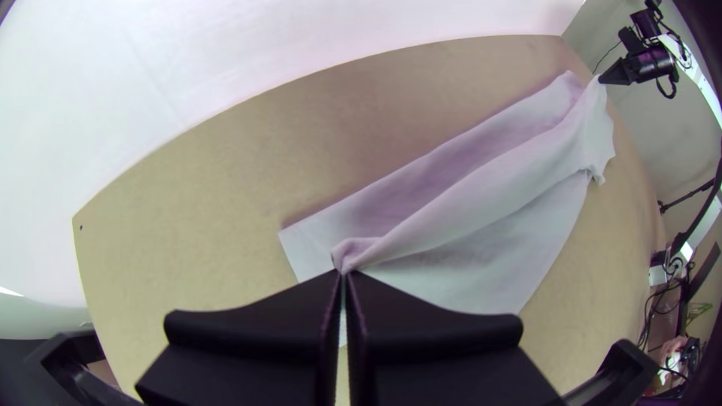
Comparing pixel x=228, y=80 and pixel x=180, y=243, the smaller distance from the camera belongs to pixel x=180, y=243.
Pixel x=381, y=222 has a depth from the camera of 9 in.
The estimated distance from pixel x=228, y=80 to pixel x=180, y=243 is 7 in.
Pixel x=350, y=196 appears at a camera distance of 10 in.
